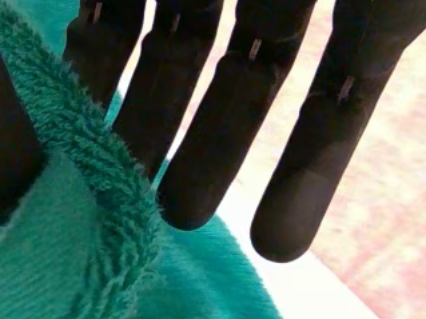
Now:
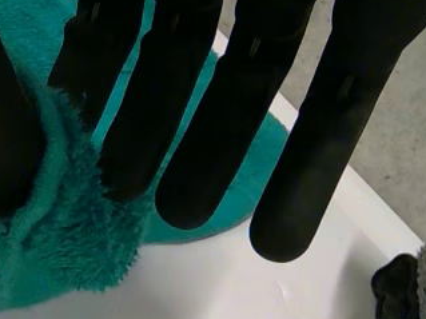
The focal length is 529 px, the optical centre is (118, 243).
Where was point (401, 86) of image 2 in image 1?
out of view
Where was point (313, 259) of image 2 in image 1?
out of view
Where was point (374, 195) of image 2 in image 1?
out of view
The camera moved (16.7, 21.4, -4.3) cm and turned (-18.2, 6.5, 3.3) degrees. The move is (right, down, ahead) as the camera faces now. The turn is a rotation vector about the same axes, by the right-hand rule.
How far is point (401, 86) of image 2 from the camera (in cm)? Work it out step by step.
Match in image 1: out of view, so can't triangulate
Depth by eye ≈ 50.3 cm
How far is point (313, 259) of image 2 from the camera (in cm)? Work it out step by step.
Match in image 1: out of view, so can't triangulate
Depth by eye ≈ 29.5 cm
